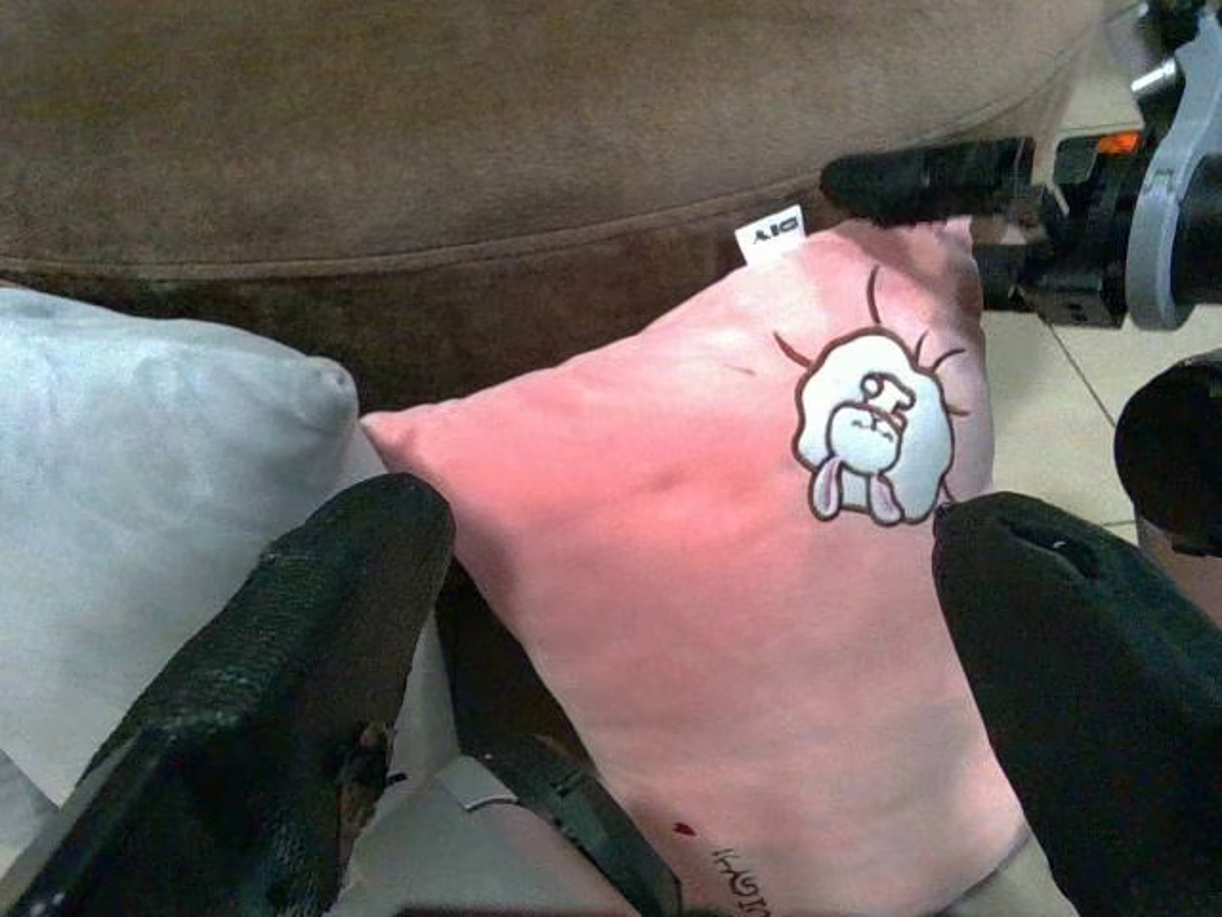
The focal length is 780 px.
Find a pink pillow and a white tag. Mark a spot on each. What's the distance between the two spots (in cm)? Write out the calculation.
Pink pillow: pixel (694, 505), depth ≈ 29.0 cm
White tag: pixel (770, 237), depth ≈ 31.7 cm
Offset in the image plane ≈ 11.3 cm
Depth offset = 31.7 - 29.0 = 2.7 cm
Straight-line distance = √(offset in the image plane² + depth offset²) = √(11.3² + 2.7²) = 11.6 cm
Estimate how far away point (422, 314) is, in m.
0.314
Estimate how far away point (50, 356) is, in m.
0.215
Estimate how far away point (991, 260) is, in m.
0.310
